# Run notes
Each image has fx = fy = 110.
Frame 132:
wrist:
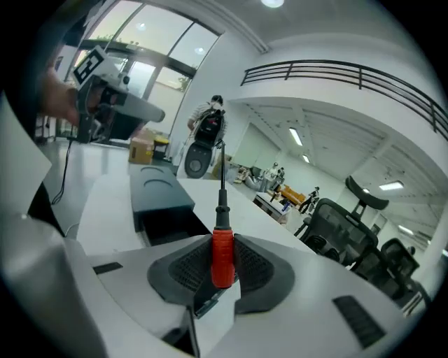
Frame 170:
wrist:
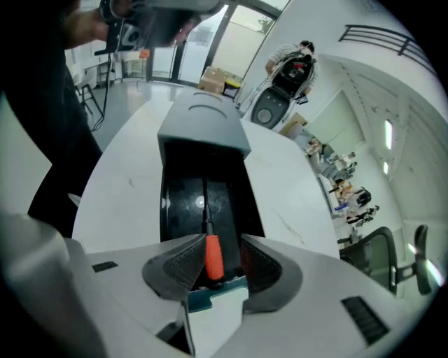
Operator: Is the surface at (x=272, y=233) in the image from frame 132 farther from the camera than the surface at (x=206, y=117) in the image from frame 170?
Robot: Yep.
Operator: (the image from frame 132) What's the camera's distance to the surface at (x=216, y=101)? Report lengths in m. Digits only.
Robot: 1.24
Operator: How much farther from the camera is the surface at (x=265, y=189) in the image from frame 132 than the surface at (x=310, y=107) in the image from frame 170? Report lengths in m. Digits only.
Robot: 2.37
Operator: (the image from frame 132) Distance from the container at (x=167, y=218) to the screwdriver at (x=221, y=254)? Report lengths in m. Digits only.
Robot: 0.21
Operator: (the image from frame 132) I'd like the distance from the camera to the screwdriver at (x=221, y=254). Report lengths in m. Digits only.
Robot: 0.09
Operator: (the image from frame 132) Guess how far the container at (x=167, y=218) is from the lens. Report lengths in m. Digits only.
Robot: 0.25
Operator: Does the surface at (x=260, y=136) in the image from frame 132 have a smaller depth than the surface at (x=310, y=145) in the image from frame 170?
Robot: Nope.
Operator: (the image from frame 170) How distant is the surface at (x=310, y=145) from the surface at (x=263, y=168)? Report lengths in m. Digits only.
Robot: 4.33
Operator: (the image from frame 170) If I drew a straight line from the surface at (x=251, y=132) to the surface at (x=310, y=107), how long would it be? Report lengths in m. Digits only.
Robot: 3.28
